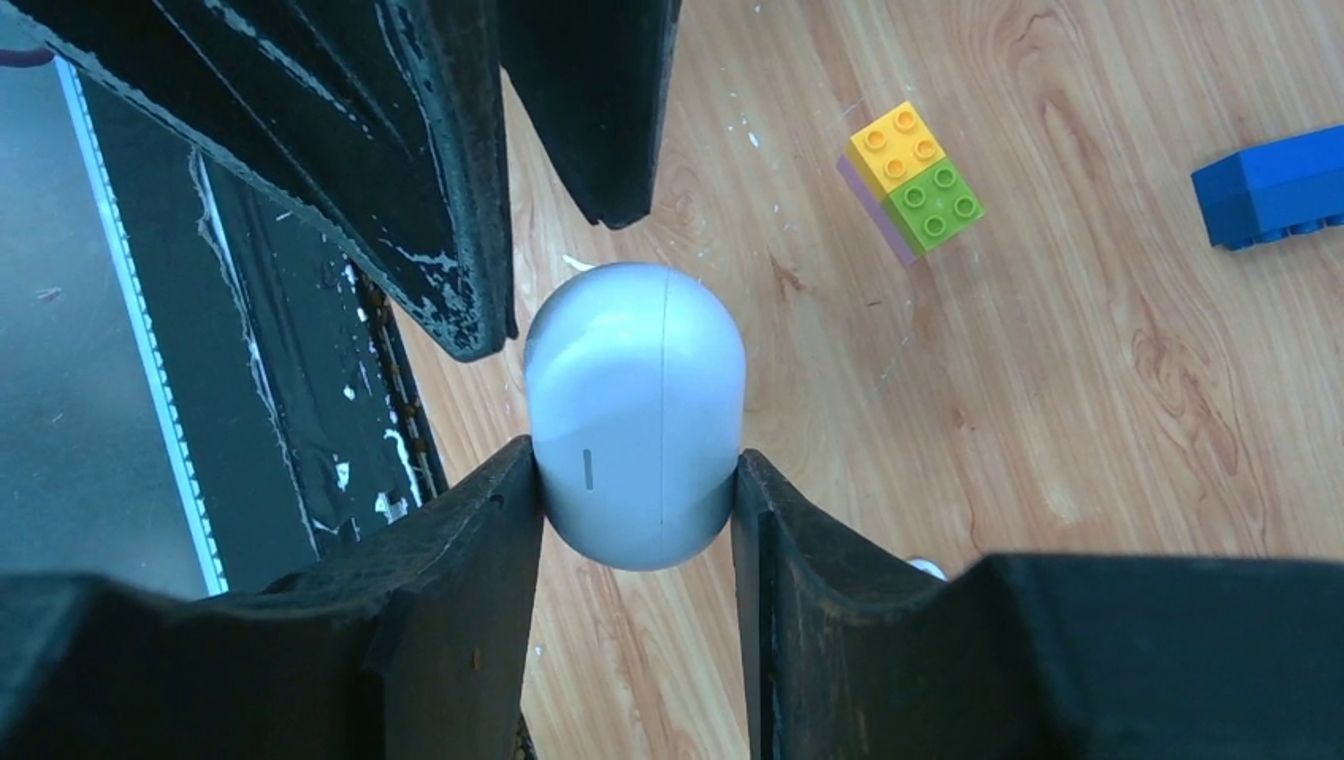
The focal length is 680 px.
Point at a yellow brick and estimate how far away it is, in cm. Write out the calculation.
Location: (893, 149)
Edges: (859, 173), (927, 126)
Span in pixels = sqrt((927 - 859)**2 + (173 - 126)**2) = 83 px
Actual span ~ 3.6 cm
Distance = focal length * actual span / span in pixels = 680 * 3.6 / 83 = 29.5 cm
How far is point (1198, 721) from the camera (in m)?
0.029
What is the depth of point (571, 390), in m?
0.113
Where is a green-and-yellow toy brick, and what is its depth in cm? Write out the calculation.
Location: (931, 206)
Edges: (899, 230), (966, 185)
Span in pixels = sqrt((966 - 899)**2 + (230 - 185)**2) = 81 px
Actual span ~ 3.5 cm
Distance = focal length * actual span / span in pixels = 680 * 3.5 / 81 = 29.4 cm
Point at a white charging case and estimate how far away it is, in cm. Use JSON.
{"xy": [631, 357], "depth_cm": 11.0}
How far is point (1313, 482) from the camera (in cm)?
32.6
